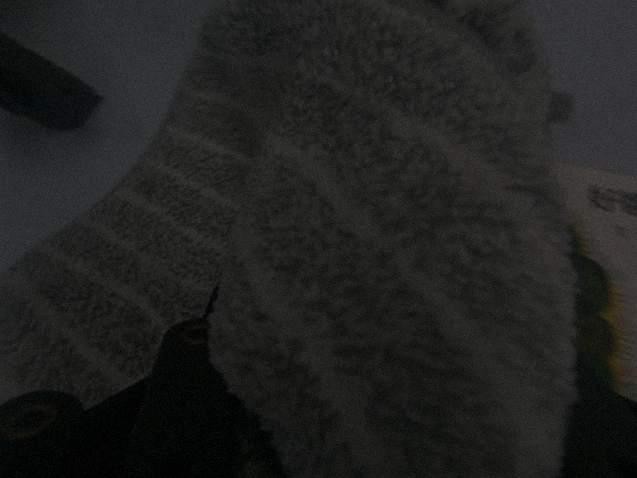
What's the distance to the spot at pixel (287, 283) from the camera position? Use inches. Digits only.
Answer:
2.9
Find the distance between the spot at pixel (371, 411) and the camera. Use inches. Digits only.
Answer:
2.3
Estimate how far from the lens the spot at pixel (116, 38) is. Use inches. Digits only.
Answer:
6.9
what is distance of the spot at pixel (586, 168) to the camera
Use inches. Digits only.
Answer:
5.9
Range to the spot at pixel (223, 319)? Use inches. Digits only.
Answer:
3.0
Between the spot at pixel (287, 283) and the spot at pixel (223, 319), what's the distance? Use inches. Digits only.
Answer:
0.6
